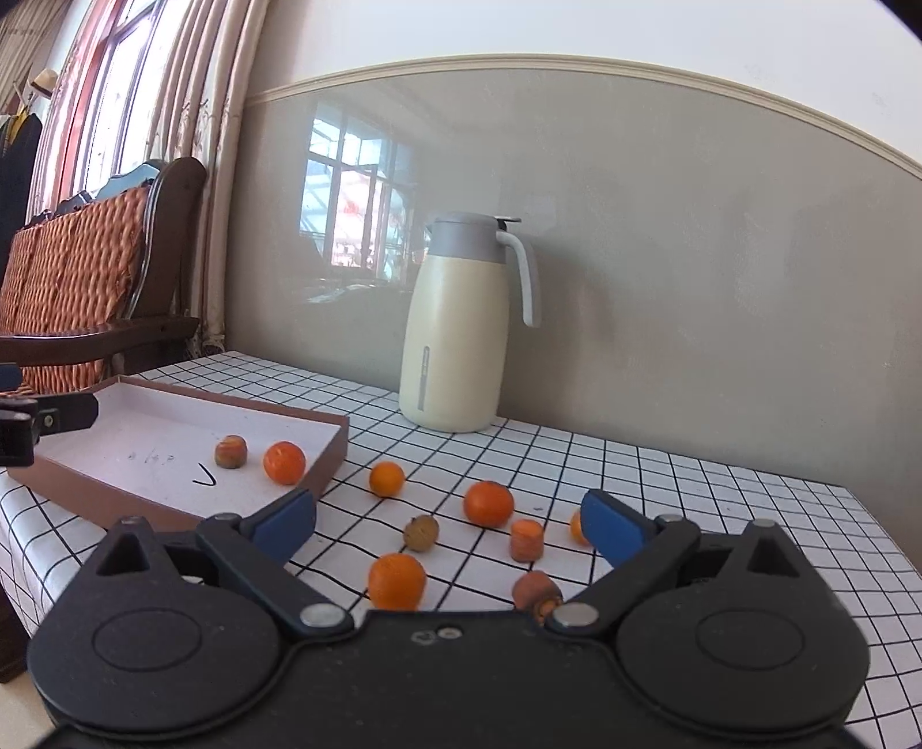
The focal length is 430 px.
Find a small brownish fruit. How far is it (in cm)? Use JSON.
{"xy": [421, 533], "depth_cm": 30.3}
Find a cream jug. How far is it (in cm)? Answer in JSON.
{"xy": [456, 346], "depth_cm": 51.5}
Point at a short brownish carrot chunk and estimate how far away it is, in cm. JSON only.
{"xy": [231, 451], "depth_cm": 37.3}
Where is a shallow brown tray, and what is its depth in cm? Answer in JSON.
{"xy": [340, 438], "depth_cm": 40.9}
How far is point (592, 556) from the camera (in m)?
0.32
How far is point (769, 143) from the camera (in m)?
0.42
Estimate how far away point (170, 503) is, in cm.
30.3
